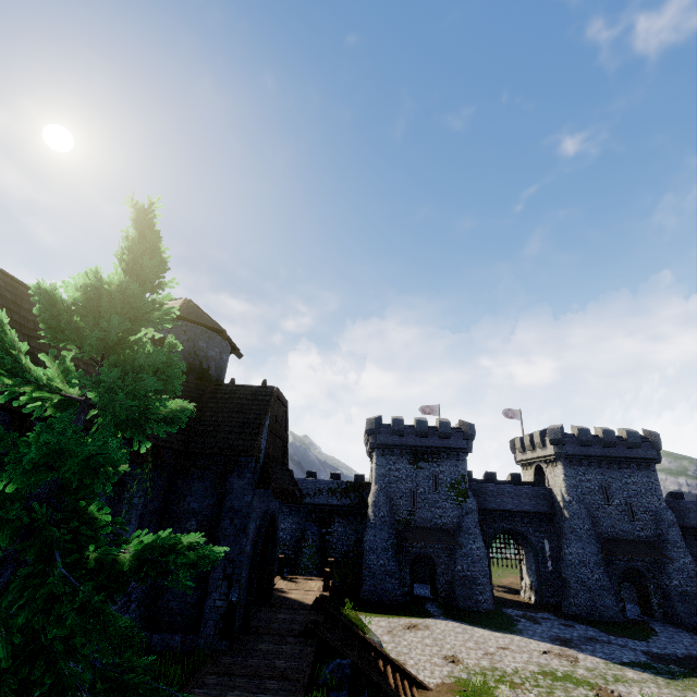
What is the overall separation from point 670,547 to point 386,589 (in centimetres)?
2774

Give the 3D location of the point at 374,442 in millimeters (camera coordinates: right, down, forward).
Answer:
(2777, 10221, 37812)

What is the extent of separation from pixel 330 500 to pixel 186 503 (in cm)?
2840

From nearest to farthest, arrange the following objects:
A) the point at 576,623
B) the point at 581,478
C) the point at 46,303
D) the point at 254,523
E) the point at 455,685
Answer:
1. the point at 46,303
2. the point at 254,523
3. the point at 455,685
4. the point at 576,623
5. the point at 581,478

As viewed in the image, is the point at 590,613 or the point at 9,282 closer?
the point at 9,282

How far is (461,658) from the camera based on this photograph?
20922 mm

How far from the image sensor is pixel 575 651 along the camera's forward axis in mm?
22969

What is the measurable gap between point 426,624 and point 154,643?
884 inches

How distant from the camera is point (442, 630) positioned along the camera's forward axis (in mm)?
25281

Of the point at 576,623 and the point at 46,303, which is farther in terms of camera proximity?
the point at 576,623

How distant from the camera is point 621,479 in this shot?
36.5 meters

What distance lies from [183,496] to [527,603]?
39.8m

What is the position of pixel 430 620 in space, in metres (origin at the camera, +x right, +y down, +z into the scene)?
(6.50, 21.47, 27.53)

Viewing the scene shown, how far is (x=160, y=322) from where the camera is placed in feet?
19.2

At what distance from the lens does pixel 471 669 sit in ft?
64.5

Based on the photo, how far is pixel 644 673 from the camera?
2039cm

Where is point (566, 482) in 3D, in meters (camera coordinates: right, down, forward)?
(22.85, 14.07, 36.47)

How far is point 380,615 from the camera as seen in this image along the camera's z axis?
2773 centimetres

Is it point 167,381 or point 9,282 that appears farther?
point 9,282

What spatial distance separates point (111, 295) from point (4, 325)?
1.34 m

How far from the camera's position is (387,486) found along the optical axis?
36.6 metres

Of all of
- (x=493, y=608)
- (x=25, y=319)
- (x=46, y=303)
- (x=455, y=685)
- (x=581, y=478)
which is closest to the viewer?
(x=46, y=303)

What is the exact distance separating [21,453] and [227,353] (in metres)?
15.1
